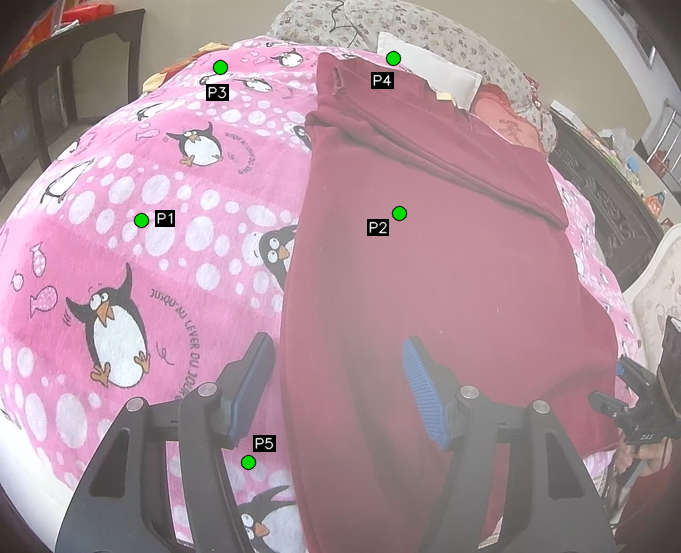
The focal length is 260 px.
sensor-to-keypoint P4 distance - 64.5 centimeters
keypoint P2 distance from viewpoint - 18.6 centimeters
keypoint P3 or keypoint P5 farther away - Keypoint P3
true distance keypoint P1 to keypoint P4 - 94.3 centimeters
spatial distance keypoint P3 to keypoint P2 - 37.2 centimeters
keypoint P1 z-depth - 11.6 centimeters
